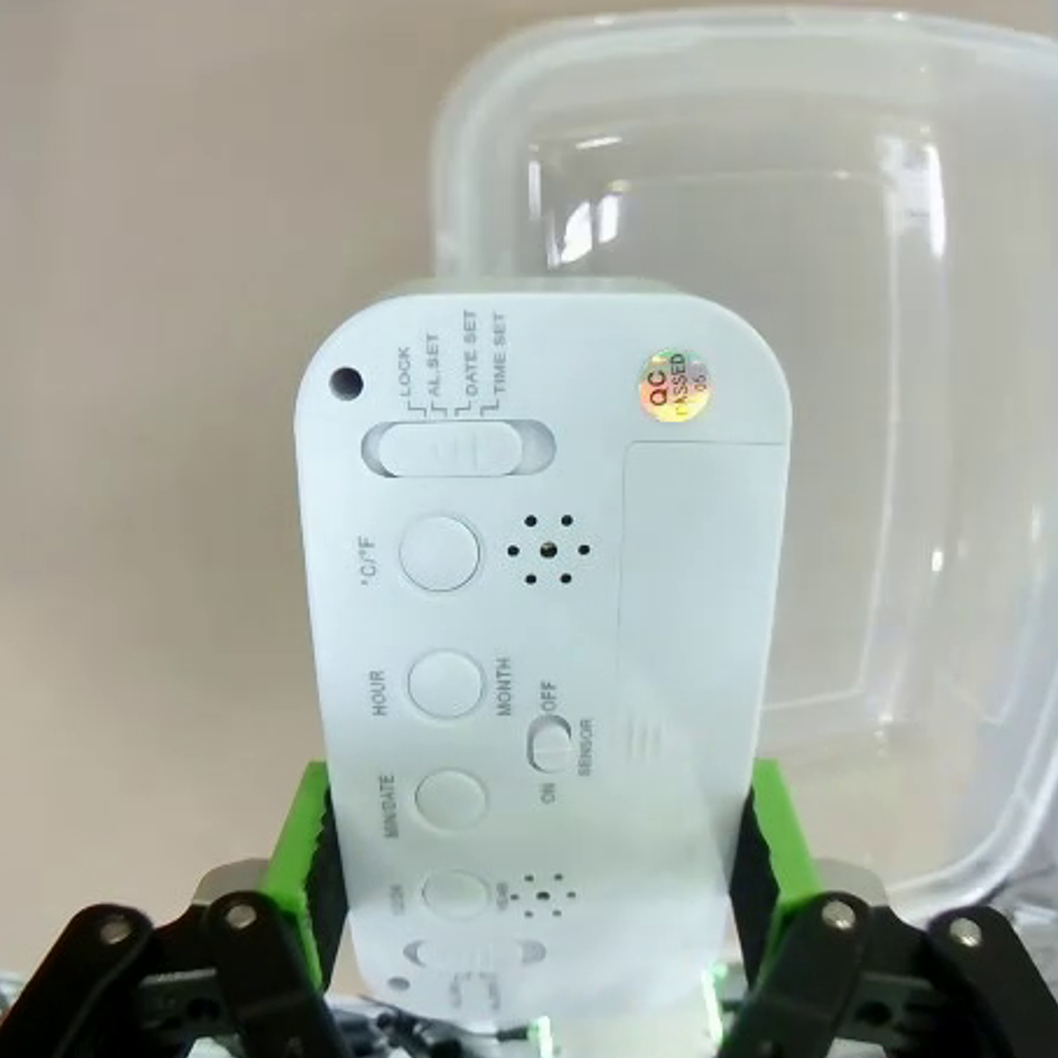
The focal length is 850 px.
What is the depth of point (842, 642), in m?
0.362
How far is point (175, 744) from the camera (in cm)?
38.5
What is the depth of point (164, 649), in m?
0.359
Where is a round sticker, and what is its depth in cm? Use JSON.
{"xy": [674, 376], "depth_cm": 10.0}
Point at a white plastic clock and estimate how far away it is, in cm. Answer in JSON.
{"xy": [546, 474], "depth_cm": 10.4}
